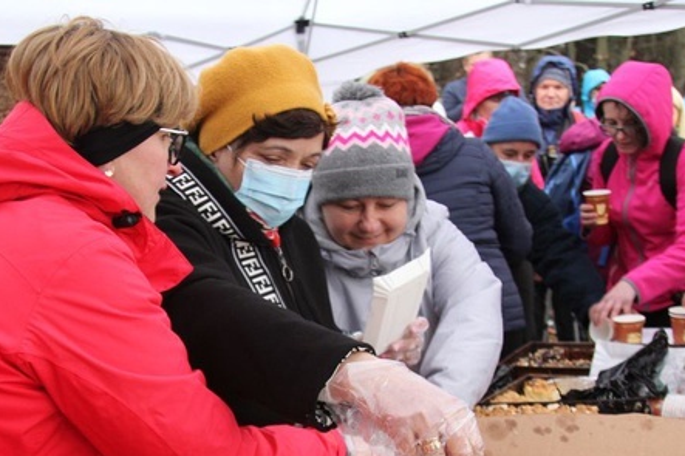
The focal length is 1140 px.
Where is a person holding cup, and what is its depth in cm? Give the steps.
Pixel: (644, 206)
Edges: (637, 64), (653, 326)
Size in the image = sqrt((653 - 637)^2 + (326 - 64)^2) = 262 px
Actual size ≈ 66.2 cm
Distance from the camera = focal length * actual size / size in the image = 1140 * 66.2 / 262 = 288.0 cm
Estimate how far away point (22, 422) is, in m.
1.224
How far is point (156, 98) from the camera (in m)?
1.307
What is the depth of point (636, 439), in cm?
159.0
